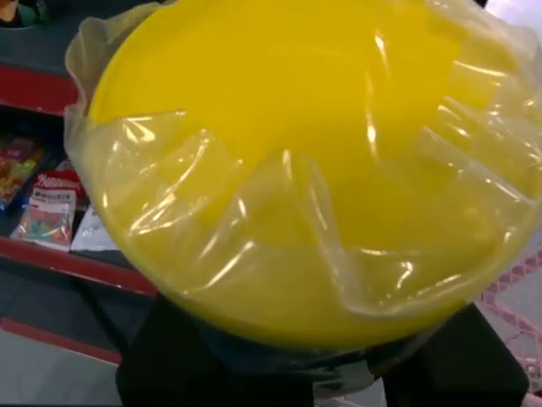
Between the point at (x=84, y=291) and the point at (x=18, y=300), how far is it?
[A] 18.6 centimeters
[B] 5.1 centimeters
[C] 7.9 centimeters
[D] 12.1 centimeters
A

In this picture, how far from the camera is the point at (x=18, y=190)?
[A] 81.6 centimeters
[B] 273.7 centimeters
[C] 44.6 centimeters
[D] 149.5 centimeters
A

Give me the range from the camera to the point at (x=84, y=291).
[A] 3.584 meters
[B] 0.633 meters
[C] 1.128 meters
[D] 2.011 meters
C

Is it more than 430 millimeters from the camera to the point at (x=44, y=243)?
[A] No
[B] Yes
B

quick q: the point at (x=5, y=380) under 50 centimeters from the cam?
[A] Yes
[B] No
B

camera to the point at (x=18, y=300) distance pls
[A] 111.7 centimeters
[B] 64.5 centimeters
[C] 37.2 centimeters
A

